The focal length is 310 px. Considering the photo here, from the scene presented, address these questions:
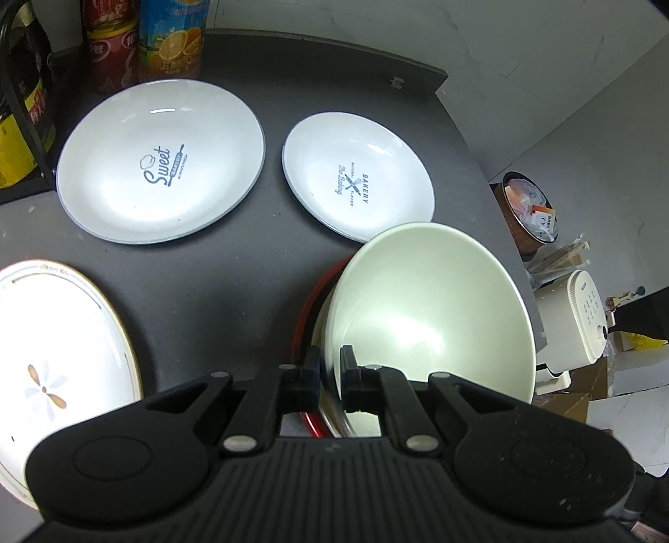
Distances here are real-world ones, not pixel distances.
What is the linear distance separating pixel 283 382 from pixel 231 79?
1.266 ft

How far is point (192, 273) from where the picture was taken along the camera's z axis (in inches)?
9.50

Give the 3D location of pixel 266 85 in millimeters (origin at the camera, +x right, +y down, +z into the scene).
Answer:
(-82, -249, 347)

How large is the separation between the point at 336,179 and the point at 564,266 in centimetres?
72.7

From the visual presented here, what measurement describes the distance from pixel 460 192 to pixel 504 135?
505 millimetres

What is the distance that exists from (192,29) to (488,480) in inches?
15.15

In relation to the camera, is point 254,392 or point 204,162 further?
point 204,162

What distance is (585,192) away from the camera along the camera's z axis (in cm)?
66.7

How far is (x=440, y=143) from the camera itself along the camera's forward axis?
0.432m

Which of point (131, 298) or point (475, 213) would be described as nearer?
point (131, 298)

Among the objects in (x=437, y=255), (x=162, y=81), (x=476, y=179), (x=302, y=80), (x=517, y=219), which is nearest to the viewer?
(x=437, y=255)

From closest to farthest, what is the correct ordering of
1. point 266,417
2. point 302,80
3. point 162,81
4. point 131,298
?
point 266,417, point 131,298, point 162,81, point 302,80

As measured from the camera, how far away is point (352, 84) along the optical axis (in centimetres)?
41.0

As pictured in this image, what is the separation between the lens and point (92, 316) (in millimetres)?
181

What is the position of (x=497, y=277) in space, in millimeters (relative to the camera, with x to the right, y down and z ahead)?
(108, -1, 184)

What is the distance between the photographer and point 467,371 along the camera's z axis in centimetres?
20.2

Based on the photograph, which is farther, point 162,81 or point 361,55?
point 361,55

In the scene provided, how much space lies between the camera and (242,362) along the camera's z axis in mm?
232

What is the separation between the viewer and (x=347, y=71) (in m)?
0.410

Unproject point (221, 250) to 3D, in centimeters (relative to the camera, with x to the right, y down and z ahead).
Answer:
(-9.2, -2.3, 25.7)

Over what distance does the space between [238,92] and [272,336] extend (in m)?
0.293

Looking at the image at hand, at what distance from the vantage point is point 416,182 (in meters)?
0.338

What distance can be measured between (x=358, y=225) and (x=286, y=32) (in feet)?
0.995
